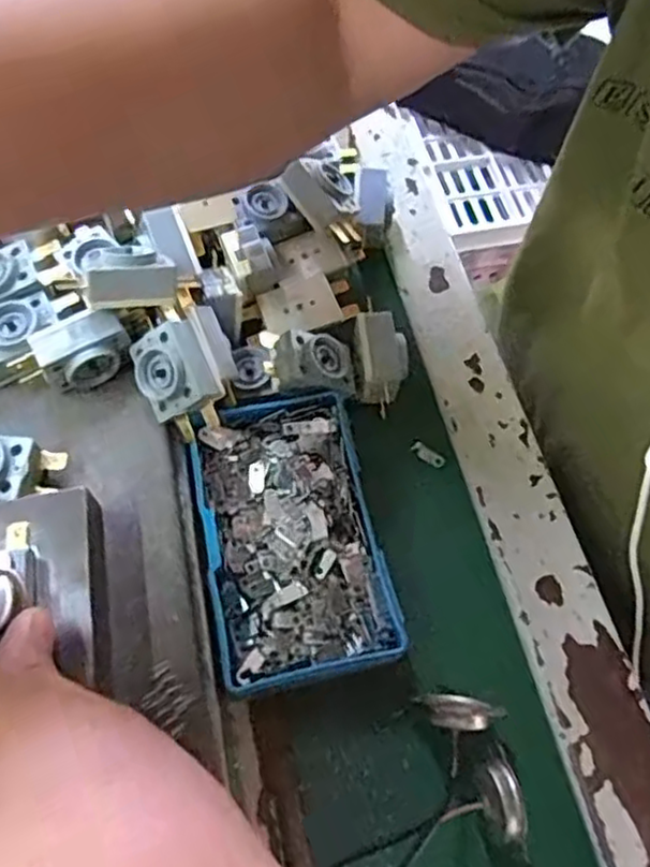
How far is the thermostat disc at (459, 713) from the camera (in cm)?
27.7
